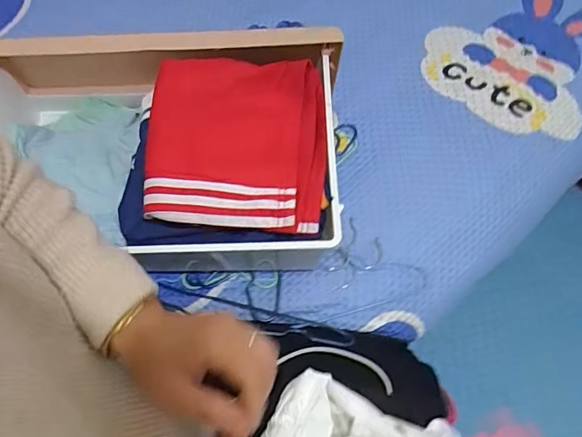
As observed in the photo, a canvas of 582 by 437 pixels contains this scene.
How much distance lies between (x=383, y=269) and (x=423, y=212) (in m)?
0.10

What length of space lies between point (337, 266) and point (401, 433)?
20.5 cm

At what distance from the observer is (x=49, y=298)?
11.89 inches

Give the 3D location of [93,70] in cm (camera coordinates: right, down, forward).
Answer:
(-26.2, -19.5, 56.8)

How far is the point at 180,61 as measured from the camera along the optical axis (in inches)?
21.12

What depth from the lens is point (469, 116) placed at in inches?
26.85

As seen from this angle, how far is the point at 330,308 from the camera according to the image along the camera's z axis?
0.58 meters

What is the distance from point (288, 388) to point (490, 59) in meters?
0.59

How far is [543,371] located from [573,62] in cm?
61.6

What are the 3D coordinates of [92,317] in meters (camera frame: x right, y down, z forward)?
(-0.152, 0.075, 0.335)

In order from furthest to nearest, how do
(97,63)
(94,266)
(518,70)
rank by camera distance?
1. (518,70)
2. (97,63)
3. (94,266)

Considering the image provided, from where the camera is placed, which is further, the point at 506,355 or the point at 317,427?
the point at 506,355

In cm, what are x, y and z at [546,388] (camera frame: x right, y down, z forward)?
(50.0, 33.7, 99.9)

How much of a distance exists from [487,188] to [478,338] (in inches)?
19.25

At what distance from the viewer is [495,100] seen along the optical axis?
2.267 feet

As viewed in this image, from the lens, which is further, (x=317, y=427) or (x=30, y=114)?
(x=30, y=114)

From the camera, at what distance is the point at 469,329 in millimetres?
1036

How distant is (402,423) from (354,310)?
0.15 meters

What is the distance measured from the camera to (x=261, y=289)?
1.922 feet

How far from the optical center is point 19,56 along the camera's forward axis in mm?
525

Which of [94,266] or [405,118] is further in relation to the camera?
[405,118]

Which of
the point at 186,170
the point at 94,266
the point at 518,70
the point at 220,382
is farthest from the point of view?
the point at 518,70

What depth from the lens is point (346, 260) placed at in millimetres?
596
